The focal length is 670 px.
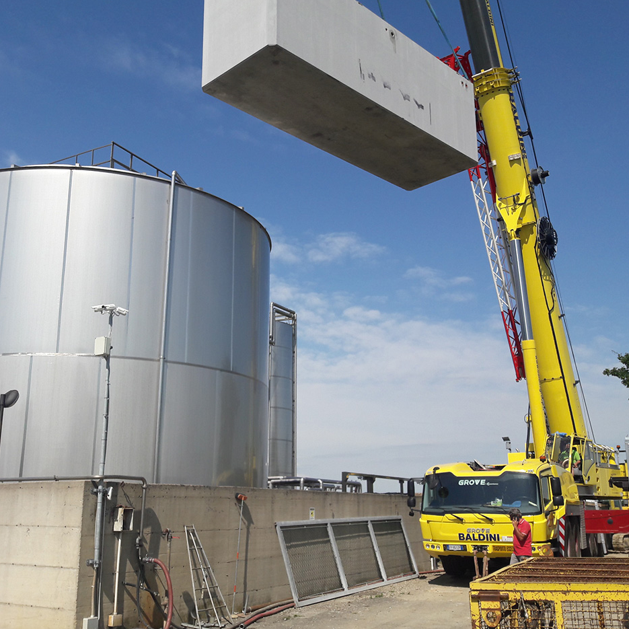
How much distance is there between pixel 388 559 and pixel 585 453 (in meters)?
6.16

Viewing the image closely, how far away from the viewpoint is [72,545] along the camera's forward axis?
10.1 meters

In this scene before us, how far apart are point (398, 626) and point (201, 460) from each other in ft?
16.7

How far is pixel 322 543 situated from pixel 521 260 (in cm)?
972

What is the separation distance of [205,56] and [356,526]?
489 inches

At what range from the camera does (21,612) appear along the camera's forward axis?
33.7 feet

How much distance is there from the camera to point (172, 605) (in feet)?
34.9

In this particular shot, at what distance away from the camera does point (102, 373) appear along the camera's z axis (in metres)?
13.3

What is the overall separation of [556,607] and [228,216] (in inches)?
455

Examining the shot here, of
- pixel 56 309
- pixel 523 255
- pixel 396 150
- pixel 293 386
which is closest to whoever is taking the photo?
pixel 396 150

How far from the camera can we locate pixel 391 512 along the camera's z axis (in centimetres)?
1892

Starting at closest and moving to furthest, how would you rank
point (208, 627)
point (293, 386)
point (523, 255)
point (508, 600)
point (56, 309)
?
point (508, 600) < point (208, 627) < point (56, 309) < point (523, 255) < point (293, 386)

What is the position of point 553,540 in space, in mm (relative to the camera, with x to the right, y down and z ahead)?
(5309, 5022, 14898)

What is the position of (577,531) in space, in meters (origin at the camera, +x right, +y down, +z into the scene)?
(6.46, 5.32, 16.46)

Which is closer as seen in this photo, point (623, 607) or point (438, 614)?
point (623, 607)

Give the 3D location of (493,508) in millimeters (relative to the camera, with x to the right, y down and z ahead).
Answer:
(3884, 4203, 14554)

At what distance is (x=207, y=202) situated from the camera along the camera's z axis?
1514cm

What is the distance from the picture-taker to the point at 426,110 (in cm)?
890

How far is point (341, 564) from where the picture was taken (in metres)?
15.3

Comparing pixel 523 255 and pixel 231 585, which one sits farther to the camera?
pixel 523 255

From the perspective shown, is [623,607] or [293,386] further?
[293,386]

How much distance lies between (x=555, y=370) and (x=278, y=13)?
14794 millimetres

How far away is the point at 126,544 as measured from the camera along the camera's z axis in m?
10.8
